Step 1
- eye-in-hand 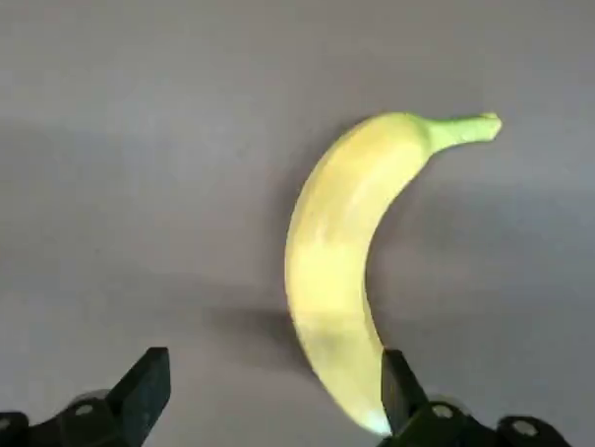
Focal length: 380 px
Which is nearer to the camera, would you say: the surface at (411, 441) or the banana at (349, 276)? The surface at (411, 441).
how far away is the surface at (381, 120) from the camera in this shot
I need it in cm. Approximately 17.6 cm.
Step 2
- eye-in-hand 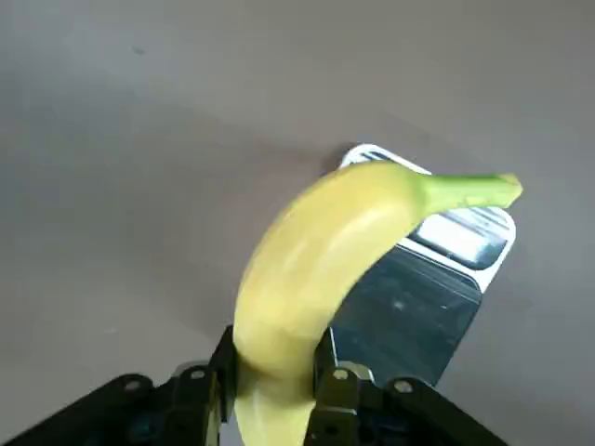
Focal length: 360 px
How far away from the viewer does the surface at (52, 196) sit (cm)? Approximately 27.8 cm.
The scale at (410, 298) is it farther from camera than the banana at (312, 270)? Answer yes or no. Yes.
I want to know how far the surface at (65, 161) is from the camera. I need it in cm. Approximately 27.4 cm.
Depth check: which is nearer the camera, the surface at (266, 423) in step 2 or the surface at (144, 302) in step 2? The surface at (266, 423) in step 2.
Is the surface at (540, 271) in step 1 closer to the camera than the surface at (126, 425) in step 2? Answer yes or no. No.
